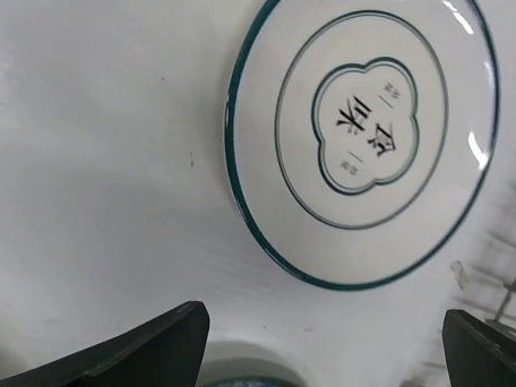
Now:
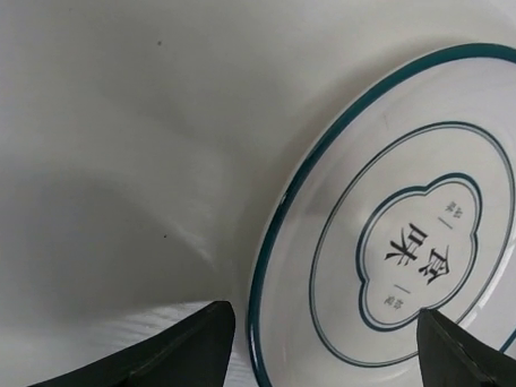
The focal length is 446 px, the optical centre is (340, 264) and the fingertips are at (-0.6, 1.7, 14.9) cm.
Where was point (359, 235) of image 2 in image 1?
[312, 99]
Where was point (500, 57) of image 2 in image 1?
out of view
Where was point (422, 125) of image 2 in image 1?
[353, 10]
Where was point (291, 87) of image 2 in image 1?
out of view
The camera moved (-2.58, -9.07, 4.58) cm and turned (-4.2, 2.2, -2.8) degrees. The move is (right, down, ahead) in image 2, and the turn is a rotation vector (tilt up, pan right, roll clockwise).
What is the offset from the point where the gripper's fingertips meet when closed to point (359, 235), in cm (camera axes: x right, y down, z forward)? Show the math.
Same point in image 1: (312, 99)
Lens distortion: small
With the camera's turn undone = (312, 99) rotated by (4.2, -2.2, 2.8) degrees = (303, 59)
Disparity in y = 59 - 235 = -176 px
Pixels from centre = 59 - 264 = -205 px
Depth = (focal length * move down - pixels from centre * move ahead) / disparity = (446 * (-9.07) - (-205) * 4.58) / (-176) = (-4045.22 - (-938.9)) / (-176) = -3106.32 / (-176) = 17.6 cm
Right of the camera = (x - centre x) * depth / focal length = (359 - 340) * 17.6 / 446 = 0.7 cm
Down from the camera = (y - centre y) * depth / focal length = (235 - 264) * 17.6 / 446 = -1.1 cm
Offset = (right, down, depth) - fingertips = (0.7, -1.1, 17.6) - (-0.6, 1.7, 14.9) = (1.3, -2.8, 2.7) cm
Between the fingers? no
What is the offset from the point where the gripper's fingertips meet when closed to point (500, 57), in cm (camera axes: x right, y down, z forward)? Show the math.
Same point in image 1: out of view, so can't triangulate
Estimated depth ≈ 16.1 cm
Right of the camera = (x - centre x) * depth / focal length = (500 - 340) * 16.1 / 446 = 5.8 cm
Down from the camera = (y - centre y) * depth / focal length = (57 - 264) * 16.1 / 446 = -7.5 cm
Offset = (right, down, depth) - fingertips = (5.8, -7.5, 16.1) - (-0.6, 1.7, 14.9) = (6.4, -9.2, 1.2) cm
Between the fingers? no
